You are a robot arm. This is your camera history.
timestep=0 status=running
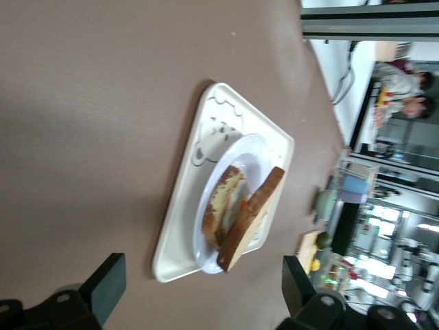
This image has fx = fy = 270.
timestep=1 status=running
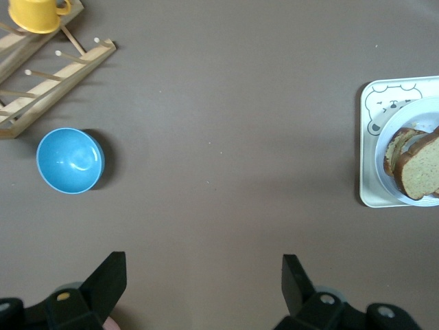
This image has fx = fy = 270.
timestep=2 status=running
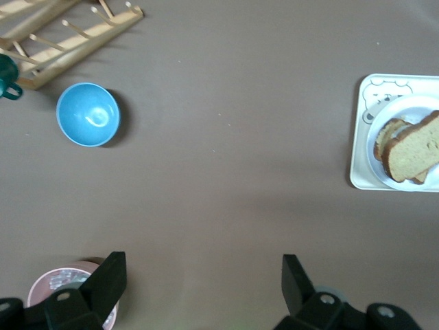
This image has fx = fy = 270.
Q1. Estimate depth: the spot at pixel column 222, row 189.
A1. 64.4 cm

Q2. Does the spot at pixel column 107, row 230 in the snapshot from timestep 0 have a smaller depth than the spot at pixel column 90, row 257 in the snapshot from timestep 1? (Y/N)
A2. Y

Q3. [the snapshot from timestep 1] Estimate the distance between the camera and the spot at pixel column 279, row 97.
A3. 55.3 cm

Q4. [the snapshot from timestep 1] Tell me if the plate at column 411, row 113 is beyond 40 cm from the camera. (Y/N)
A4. Y

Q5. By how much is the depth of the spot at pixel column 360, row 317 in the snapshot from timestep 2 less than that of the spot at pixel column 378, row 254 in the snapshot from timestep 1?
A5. 49.5 cm

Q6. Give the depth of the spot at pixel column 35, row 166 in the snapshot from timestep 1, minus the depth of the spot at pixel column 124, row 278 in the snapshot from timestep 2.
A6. 44.3 cm

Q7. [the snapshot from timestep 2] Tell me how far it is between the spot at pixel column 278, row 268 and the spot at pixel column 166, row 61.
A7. 56.9 cm

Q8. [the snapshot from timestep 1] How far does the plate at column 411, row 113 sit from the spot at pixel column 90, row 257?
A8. 76.2 cm

